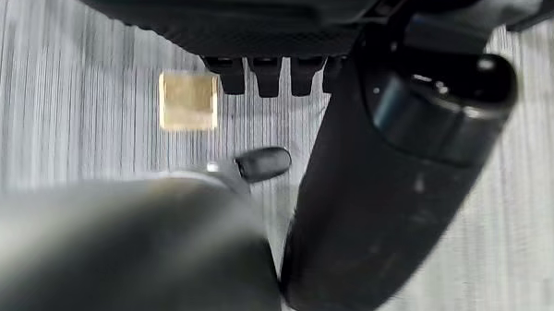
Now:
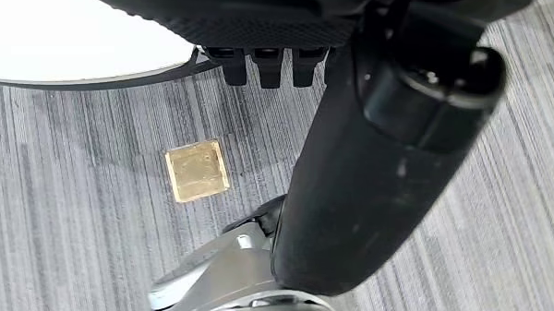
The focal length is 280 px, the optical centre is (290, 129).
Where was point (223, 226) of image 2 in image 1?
[202, 164]
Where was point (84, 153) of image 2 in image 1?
[75, 49]
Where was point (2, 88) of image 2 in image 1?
out of view
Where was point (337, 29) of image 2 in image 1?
on the gripper
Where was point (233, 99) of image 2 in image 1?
hidden
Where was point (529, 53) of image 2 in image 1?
[537, 78]
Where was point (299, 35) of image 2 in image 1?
on the gripper
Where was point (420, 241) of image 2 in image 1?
hidden
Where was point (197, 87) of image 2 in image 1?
hidden
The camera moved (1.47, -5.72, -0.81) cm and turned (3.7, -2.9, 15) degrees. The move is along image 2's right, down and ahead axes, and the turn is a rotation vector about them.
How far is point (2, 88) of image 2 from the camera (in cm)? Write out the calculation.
Same point in image 1: out of view, so can't triangulate
Depth by eye ≈ 59.8 cm
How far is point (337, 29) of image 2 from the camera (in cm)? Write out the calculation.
Same point in image 1: it moves with the camera, so can't triangulate
Depth by eye ≈ 6.6 cm
